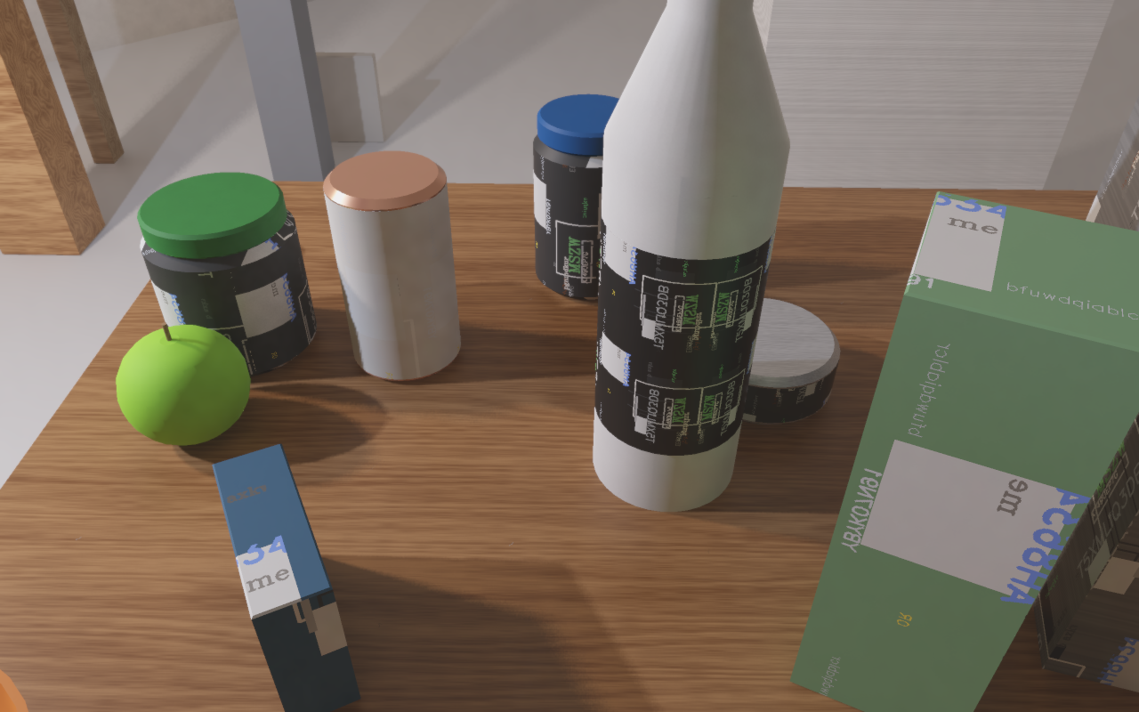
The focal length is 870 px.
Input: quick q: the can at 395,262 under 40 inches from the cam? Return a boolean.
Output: true
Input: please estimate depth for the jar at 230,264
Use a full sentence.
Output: Seen from the camera, the jar at 230,264 lies at a depth of 18.6 inches.
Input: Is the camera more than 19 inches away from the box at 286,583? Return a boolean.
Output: false
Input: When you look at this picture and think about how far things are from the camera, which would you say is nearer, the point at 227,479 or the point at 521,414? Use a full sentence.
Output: Of the point at 227,479 and the point at 521,414, the lower depth value goes to the point at 227,479.
